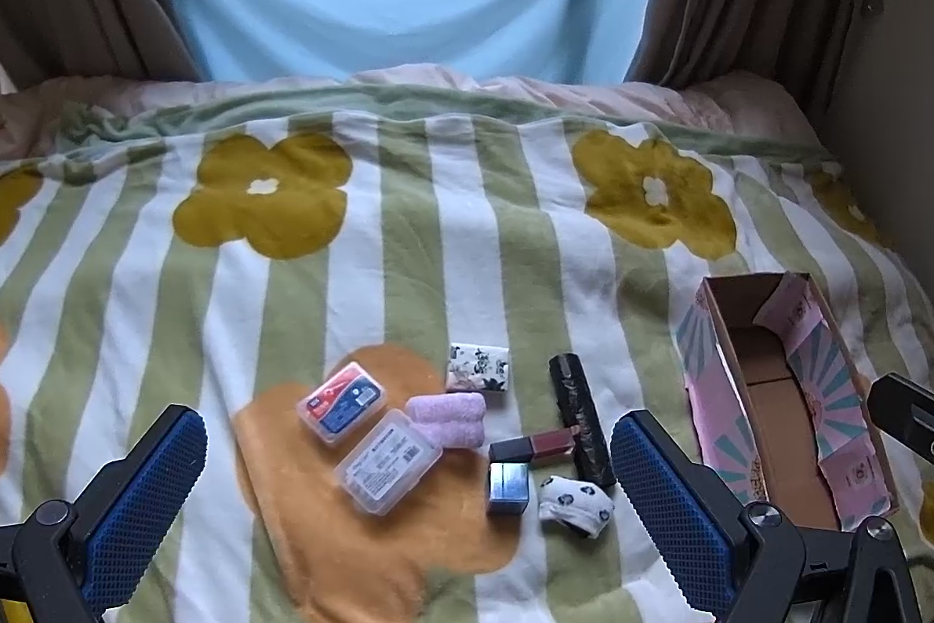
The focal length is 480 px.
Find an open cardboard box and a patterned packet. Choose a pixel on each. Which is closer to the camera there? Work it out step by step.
Open cardboard box: pixel (777, 415), depth ≈ 43.1 cm
Patterned packet: pixel (477, 372), depth ≈ 47.5 cm
Depths: 43.1 < 47.5
Closer: open cardboard box
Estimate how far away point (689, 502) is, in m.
0.07
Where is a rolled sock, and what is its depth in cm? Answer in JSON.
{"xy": [577, 505], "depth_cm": 37.3}
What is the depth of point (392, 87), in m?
0.76
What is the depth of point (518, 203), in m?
0.64
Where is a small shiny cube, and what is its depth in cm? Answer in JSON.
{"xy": [506, 487], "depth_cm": 38.5}
